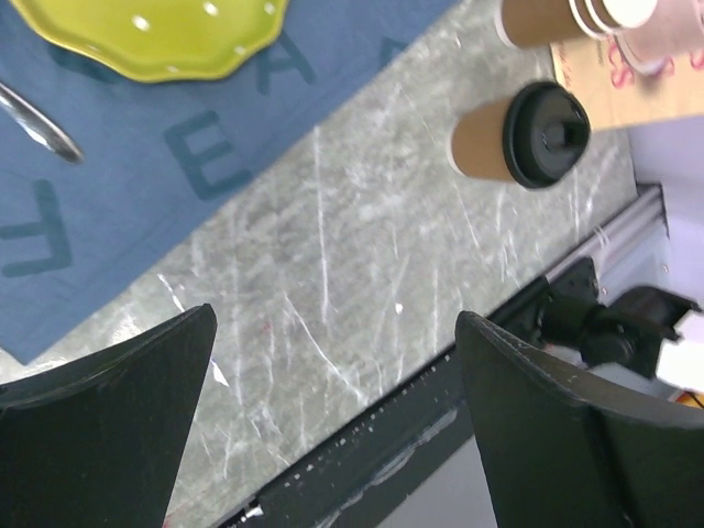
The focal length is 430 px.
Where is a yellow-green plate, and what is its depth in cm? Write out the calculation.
Position in the image: (155, 33)
Endpoints: (47, 41), (273, 41)
Span in the image = 273 - 47 = 226 px
Actual span ≈ 13.6 cm
Depth = focal length × actual span / span in the image = 430 × 13.6 / 226 = 25.9 cm
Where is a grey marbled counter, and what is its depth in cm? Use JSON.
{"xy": [363, 253], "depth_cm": 39.7}
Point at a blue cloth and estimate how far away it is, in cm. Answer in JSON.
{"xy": [166, 154], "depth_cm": 30.0}
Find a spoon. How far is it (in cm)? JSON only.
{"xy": [33, 122], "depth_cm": 25.9}
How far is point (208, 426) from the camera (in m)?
0.35
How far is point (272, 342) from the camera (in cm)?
36.5
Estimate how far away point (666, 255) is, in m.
0.67
